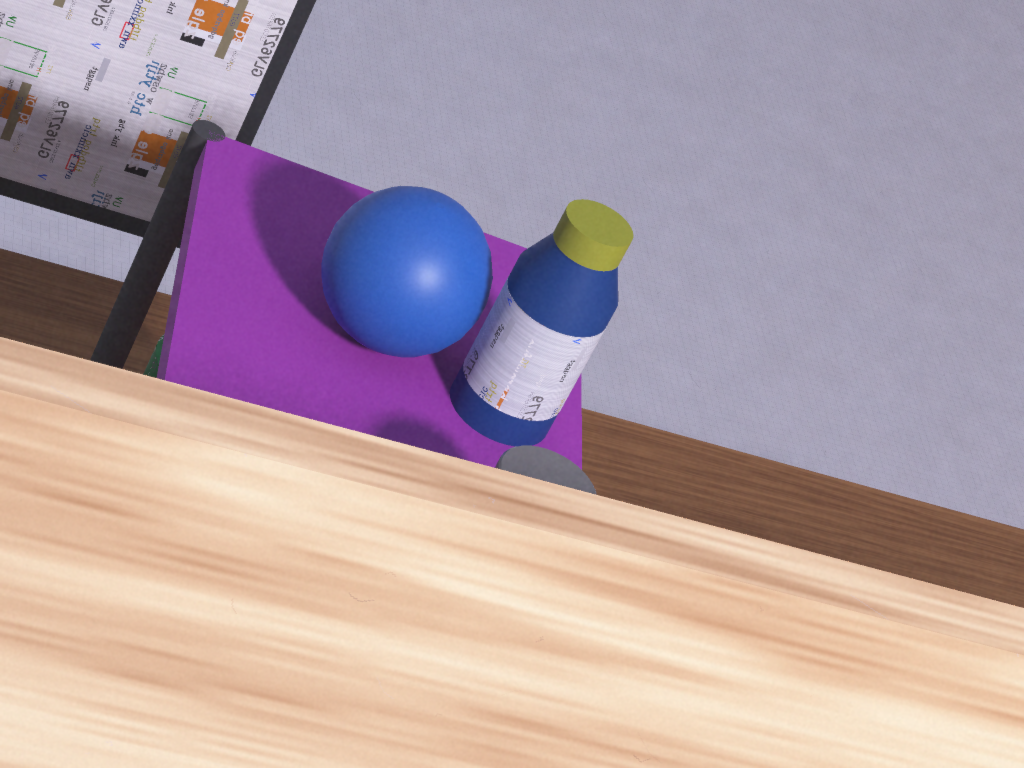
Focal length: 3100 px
(1) Please tell me how long the bottle is.
Solution: 11 centimetres
(2) How wide is the bottle, for grasping purposes?
Solution: 4 centimetres
(3) Looking at this photo, what's the depth of the ball?
Solution: 126 centimetres
(4) How far off is the bottle from whoever took this picture?
Solution: 126 centimetres
